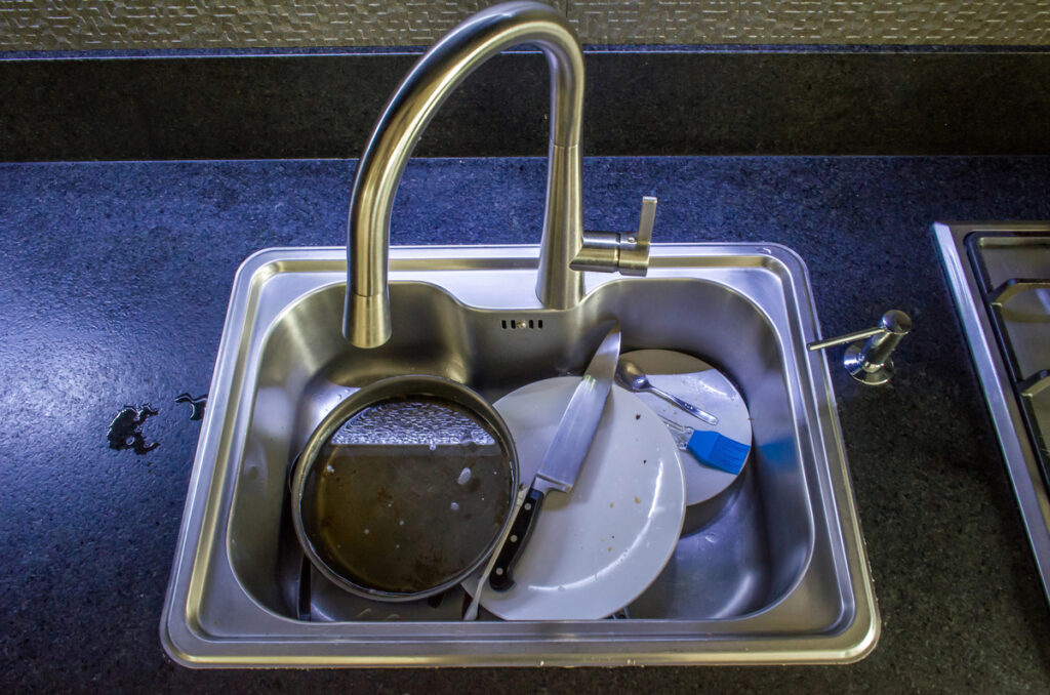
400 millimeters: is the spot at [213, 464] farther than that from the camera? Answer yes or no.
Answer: Yes.
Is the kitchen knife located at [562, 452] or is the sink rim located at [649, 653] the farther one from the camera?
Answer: The kitchen knife.
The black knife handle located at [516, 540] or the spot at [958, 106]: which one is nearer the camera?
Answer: The black knife handle located at [516, 540].
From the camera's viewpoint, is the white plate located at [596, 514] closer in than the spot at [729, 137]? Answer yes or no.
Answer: Yes.
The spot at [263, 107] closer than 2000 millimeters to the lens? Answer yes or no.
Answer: Yes.
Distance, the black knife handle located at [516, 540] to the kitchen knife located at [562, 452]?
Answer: 111 millimeters.
